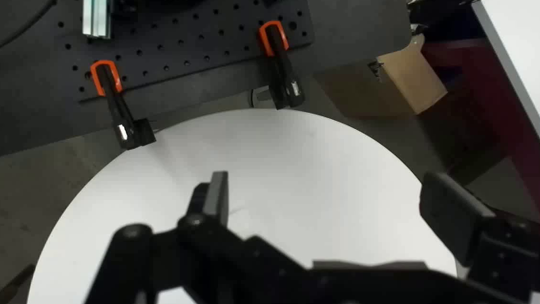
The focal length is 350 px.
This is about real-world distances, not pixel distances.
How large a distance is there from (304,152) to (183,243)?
601mm

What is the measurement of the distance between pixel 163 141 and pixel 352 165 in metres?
0.38

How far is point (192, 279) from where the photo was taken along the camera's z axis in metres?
0.12

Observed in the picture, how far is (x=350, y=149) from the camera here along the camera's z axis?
28.29 inches

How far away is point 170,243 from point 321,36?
0.45 meters

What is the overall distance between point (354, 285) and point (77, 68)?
440 mm

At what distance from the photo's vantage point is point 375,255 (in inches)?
29.69

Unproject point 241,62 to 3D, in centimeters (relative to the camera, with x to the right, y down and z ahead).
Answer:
(-3.8, -11.9, 46.3)

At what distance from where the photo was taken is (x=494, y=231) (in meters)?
0.11

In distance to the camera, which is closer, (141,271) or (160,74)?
(141,271)

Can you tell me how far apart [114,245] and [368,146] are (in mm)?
673

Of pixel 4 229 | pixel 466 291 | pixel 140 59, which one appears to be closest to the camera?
pixel 466 291

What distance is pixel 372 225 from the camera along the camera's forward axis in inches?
29.37

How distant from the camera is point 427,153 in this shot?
5.112ft

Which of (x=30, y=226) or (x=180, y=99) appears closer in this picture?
(x=180, y=99)

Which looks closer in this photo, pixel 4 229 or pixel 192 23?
pixel 192 23

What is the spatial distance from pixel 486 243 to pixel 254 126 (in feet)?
1.94

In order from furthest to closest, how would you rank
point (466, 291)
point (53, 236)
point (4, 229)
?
point (4, 229)
point (53, 236)
point (466, 291)

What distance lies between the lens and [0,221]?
1337mm

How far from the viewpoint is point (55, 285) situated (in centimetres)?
65.0

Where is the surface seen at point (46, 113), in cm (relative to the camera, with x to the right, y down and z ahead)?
(-27.3, -4.7, 41.7)

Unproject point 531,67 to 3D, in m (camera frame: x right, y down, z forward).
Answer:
(0.549, -0.179, 0.754)

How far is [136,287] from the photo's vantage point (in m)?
0.09
